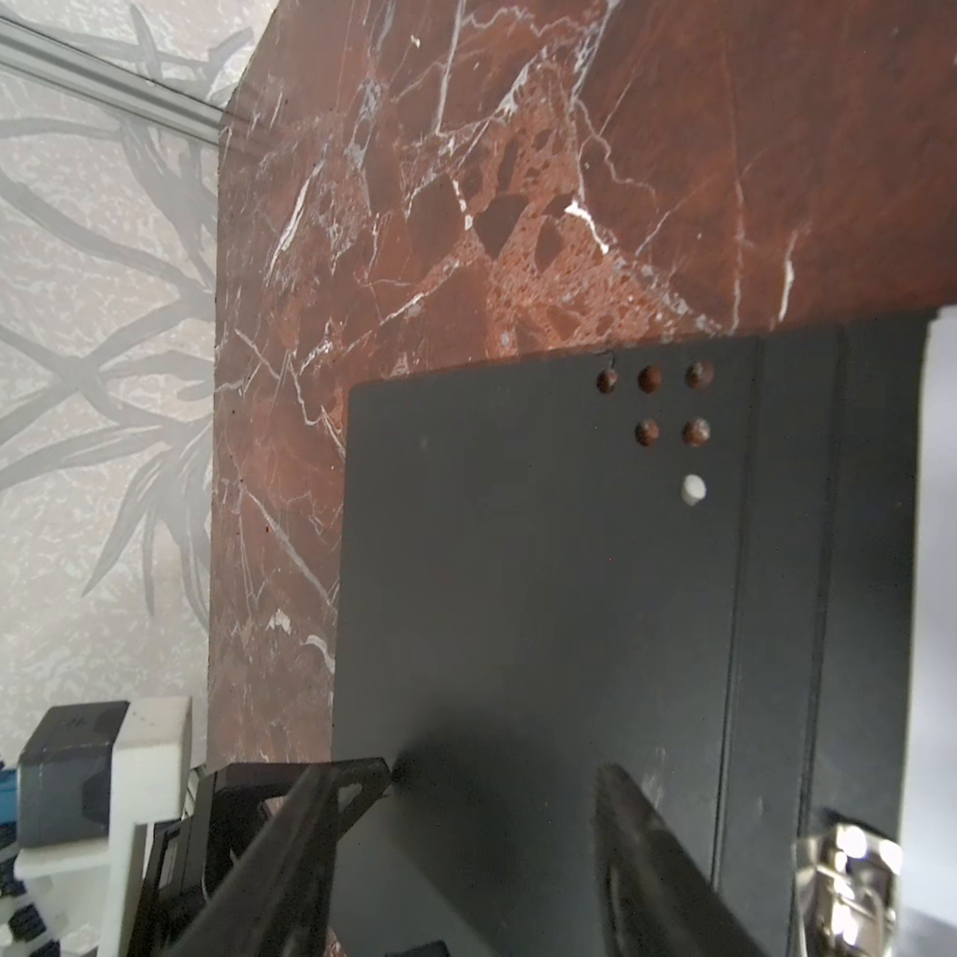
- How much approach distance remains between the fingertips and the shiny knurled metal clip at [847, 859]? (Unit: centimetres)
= 0.7
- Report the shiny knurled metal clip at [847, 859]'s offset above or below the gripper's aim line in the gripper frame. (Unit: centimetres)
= 3.2 down
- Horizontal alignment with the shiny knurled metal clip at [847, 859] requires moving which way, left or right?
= right
